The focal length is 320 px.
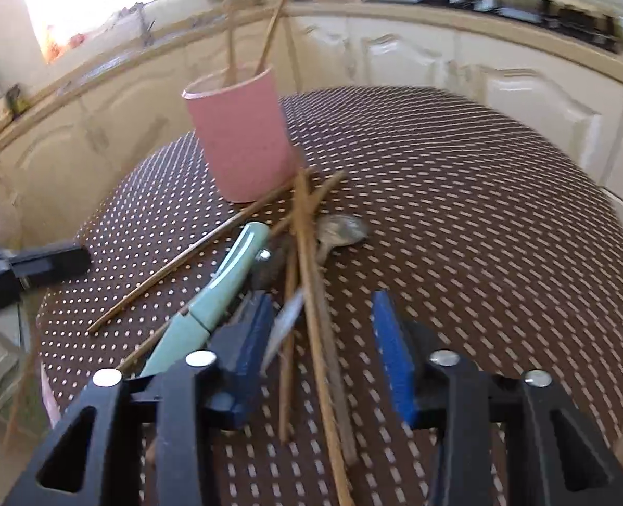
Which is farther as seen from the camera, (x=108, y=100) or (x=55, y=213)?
(x=55, y=213)

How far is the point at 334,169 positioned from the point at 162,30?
1561 millimetres

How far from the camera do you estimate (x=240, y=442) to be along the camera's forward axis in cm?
15.8

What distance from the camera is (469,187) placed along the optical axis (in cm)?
25.8

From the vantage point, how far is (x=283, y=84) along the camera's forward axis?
1.238 meters

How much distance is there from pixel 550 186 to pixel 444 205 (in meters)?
0.118

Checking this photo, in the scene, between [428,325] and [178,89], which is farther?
[178,89]

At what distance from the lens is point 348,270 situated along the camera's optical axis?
0.226m

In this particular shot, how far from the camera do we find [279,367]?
0.186 meters

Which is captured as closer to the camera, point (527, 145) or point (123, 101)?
point (527, 145)

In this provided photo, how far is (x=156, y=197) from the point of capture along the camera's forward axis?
334 millimetres

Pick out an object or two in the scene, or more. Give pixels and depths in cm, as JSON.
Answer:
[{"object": "dull metal spoon", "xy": [341, 229], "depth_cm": 24.4}, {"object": "pale mint-green plastic-handled knife", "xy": [223, 286], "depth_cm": 22.0}, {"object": "matte pink cylindrical cup", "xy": [244, 135], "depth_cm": 25.3}, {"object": "round table", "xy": [503, 234], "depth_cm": 21.8}]

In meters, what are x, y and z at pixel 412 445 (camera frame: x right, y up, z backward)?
(0.051, -0.104, -0.142)

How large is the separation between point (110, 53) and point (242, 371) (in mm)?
1774

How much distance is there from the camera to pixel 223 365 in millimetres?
85

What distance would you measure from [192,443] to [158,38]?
5.668 feet

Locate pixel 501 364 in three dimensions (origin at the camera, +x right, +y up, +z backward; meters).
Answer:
(0.110, -0.069, -0.158)

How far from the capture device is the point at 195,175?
0.348 metres
